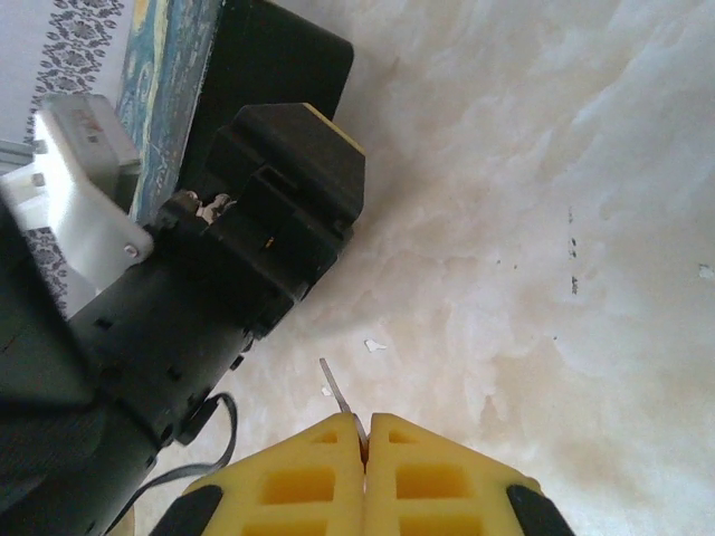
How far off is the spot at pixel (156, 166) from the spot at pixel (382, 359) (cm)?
18.0 cm.

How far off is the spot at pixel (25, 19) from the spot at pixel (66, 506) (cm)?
69.5 cm.

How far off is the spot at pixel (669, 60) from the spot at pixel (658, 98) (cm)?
1.2 cm.

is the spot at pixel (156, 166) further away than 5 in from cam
Yes.

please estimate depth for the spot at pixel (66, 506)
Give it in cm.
11.4 cm.

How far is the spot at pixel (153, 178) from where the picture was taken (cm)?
27.5 cm.

